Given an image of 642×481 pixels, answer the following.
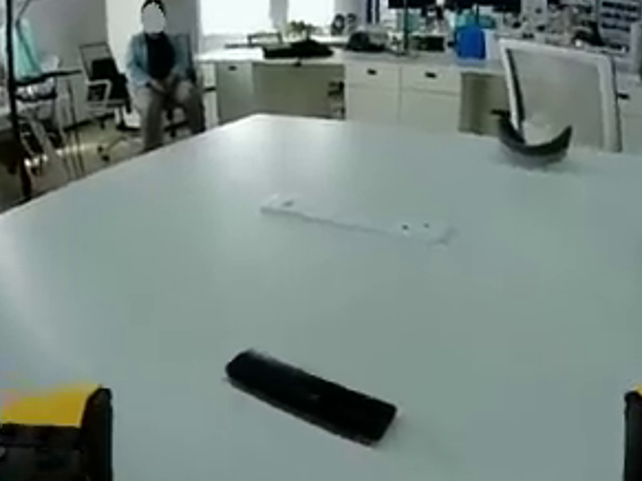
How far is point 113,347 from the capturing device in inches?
17.40

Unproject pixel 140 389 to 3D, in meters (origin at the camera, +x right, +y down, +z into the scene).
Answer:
(-0.167, 0.139, 0.389)

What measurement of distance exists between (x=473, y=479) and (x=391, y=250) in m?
0.351

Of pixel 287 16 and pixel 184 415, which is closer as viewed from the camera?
pixel 184 415

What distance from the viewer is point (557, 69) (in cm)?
114.0

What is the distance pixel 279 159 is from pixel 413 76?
1.955 metres

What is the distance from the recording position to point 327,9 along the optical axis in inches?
218.69

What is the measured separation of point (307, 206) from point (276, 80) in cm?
273.2

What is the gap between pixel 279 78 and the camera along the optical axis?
10.561 ft

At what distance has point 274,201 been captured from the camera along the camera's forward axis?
76.7 cm

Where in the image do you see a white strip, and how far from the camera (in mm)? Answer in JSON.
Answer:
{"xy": [354, 219], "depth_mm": 691}

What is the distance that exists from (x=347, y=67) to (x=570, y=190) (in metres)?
2.339

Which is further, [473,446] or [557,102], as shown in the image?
[557,102]

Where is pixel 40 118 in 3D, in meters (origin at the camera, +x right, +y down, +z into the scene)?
(-1.599, -0.630, 2.212)

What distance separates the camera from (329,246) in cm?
62.5

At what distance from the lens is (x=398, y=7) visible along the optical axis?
456.9 centimetres

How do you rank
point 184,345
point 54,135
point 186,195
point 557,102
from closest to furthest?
point 184,345
point 186,195
point 557,102
point 54,135

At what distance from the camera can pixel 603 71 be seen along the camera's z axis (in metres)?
0.986
